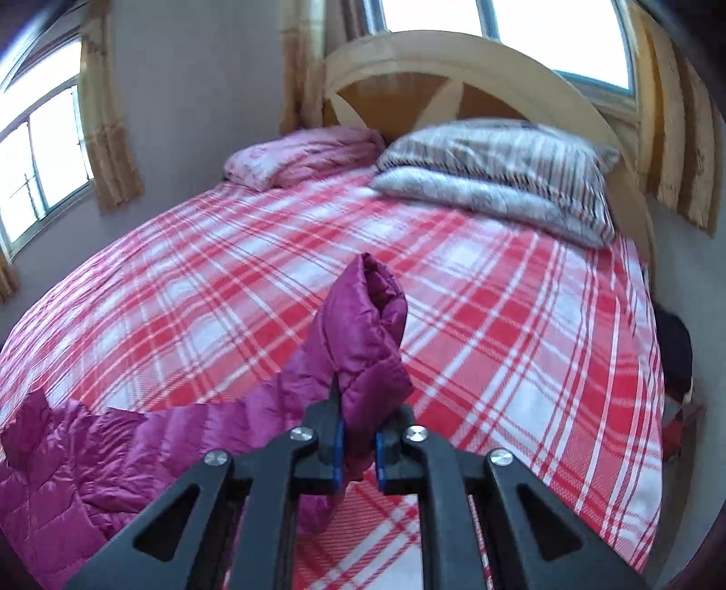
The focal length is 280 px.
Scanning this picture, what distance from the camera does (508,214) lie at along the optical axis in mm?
465

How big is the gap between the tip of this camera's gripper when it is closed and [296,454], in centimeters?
6.3

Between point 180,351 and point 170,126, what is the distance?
200.3 cm

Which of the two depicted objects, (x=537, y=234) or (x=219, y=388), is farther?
(x=537, y=234)

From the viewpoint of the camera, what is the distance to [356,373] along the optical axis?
0.293 feet

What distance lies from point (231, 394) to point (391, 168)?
24.68 inches

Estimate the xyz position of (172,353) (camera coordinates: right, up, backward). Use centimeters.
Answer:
(-24.4, -6.0, -31.0)

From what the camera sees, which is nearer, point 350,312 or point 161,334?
point 350,312

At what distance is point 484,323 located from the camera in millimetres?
284

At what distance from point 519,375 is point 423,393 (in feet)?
0.317

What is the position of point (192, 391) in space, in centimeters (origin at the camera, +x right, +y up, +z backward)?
(-18.2, -9.3, -26.2)

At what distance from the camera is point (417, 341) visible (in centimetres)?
27.8

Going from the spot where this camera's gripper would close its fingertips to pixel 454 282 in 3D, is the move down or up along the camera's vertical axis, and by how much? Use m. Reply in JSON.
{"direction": "up", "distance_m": 0.071}

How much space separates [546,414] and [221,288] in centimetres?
46.2

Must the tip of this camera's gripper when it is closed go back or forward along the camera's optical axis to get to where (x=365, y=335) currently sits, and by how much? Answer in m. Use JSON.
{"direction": "back", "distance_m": 0.037}

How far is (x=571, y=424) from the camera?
6.86 inches

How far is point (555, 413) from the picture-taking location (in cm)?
18.6

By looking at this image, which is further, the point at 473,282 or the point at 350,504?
the point at 473,282

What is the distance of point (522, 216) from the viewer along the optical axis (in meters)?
0.449

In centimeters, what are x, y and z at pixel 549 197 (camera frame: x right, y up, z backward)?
(37.2, 21.3, -40.5)

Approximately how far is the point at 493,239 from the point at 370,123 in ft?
2.824

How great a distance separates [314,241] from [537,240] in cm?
40.7

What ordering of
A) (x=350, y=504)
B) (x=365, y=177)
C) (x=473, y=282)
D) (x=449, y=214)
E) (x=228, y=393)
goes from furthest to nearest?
(x=365, y=177), (x=449, y=214), (x=473, y=282), (x=228, y=393), (x=350, y=504)

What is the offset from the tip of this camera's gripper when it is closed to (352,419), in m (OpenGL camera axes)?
(-0.002, 0.000, 0.043)

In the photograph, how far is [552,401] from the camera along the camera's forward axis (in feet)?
0.641

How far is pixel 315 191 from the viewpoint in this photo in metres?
0.728

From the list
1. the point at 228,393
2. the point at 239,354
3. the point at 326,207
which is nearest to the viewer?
the point at 228,393
